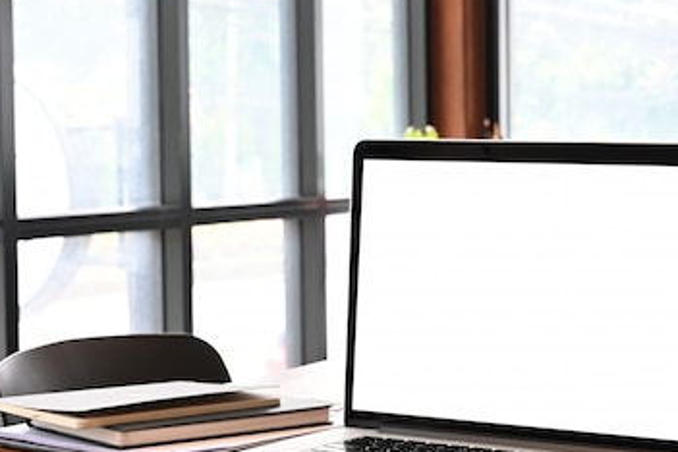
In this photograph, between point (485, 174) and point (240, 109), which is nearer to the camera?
point (485, 174)

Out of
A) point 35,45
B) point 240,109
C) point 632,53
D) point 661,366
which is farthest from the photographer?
point 632,53

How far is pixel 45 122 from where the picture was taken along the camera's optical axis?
4.54 m

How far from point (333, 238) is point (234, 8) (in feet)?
3.07

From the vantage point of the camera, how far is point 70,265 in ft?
15.2

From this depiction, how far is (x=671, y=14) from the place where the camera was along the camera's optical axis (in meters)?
6.50

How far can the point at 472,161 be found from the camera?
183 cm

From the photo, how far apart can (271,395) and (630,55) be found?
4.68 m

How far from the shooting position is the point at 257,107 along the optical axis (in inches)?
218

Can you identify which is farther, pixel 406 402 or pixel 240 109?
pixel 240 109

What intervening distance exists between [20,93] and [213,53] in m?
0.96

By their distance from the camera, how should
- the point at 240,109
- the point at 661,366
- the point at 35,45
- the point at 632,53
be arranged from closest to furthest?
the point at 661,366 → the point at 35,45 → the point at 240,109 → the point at 632,53

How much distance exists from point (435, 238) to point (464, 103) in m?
4.68

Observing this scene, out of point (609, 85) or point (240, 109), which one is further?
point (609, 85)

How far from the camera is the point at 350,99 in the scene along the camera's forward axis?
609cm

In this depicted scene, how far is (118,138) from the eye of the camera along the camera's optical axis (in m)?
4.87

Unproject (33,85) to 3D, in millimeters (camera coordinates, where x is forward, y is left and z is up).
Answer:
(4509, 786, 361)

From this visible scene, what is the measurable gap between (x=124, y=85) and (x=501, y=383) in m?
3.27

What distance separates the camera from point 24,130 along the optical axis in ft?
14.6

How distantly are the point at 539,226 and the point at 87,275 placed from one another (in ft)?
10.1

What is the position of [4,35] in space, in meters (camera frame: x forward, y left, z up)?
(4.26, 0.81, 0.46)

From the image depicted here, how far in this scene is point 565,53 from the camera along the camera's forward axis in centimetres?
663

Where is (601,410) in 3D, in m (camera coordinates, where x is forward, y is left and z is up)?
(1.71, -0.26, -0.18)
